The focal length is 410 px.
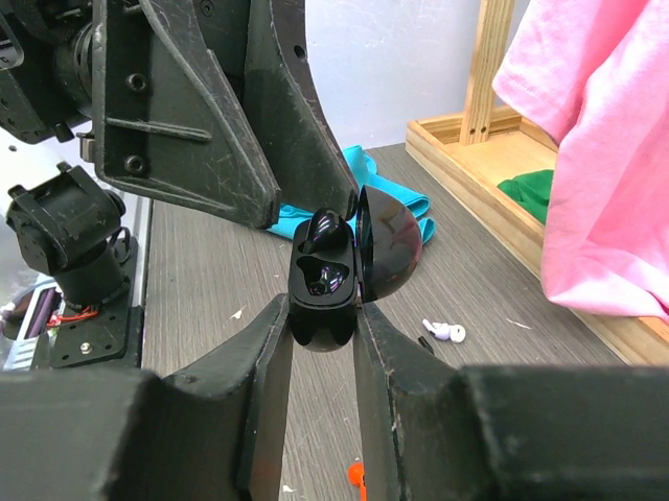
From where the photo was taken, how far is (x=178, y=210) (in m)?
0.608

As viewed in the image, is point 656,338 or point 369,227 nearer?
point 369,227

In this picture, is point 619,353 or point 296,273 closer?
point 296,273

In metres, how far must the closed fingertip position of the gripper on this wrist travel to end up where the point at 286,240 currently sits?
0.394

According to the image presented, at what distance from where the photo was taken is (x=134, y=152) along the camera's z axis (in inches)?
6.11

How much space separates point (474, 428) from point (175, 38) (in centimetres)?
14.0

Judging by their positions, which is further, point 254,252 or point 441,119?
point 441,119

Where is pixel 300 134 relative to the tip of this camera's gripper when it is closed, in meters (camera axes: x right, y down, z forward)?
(-0.009, -0.065, 0.010)

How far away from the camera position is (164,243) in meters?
0.548

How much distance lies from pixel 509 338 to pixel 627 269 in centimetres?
12.4

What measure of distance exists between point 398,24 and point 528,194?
13.80 inches

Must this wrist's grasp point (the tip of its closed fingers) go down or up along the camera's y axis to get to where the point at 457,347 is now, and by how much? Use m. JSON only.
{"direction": "down", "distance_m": 0.071}

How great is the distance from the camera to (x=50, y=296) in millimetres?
481

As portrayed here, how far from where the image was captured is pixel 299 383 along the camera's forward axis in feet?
1.233

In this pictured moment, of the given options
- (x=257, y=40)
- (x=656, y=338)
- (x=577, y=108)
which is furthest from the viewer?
(x=656, y=338)

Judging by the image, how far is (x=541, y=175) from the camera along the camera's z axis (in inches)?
23.20

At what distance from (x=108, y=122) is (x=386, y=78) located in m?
0.646

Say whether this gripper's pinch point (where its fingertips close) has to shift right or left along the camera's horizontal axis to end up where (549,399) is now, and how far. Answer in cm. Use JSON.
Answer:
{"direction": "right", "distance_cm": 2.0}

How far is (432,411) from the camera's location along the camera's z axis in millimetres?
44

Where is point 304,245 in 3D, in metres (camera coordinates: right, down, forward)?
(-0.008, -0.003, 0.131)

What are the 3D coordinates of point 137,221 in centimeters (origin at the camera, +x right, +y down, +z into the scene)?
(-27.4, -4.8, 58.6)

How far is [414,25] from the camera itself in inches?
26.33

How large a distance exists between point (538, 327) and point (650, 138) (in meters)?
0.193

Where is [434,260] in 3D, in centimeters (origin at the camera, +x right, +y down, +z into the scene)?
(12.7, 0.6, 49.4)

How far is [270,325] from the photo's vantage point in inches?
4.42

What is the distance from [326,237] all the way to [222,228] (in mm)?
464

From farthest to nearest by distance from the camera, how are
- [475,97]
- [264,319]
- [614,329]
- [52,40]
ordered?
[475,97] → [614,329] → [52,40] → [264,319]
